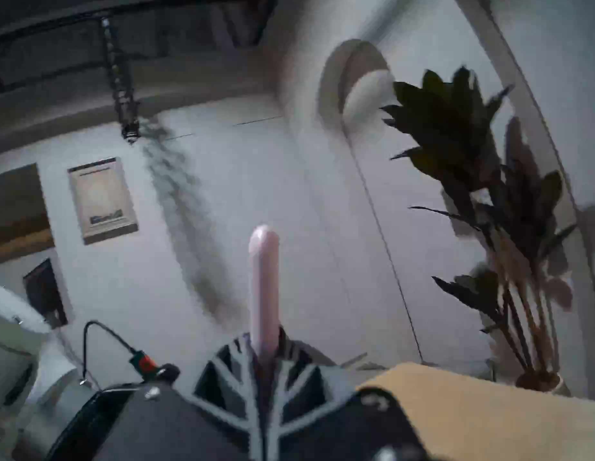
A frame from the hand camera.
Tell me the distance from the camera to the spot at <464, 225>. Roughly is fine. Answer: 1.5 m
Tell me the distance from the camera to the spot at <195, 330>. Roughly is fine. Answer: 2.1 m
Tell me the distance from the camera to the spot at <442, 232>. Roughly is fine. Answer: 1.8 m
